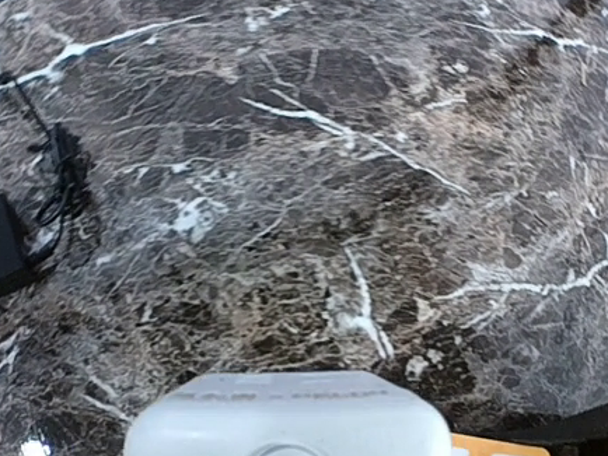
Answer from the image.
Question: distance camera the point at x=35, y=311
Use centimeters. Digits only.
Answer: 23.5

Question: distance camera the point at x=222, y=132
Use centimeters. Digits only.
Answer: 30.4

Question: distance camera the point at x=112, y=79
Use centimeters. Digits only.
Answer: 30.2

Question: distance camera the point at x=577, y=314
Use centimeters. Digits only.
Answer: 31.7

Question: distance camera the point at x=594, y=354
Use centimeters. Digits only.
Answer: 30.8

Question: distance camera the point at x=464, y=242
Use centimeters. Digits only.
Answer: 31.5

